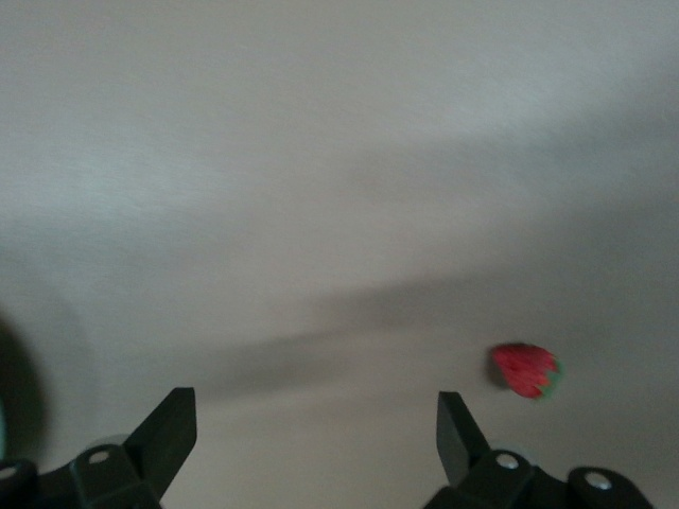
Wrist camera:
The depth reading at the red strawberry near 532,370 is 23 centimeters.
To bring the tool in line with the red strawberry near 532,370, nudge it right.
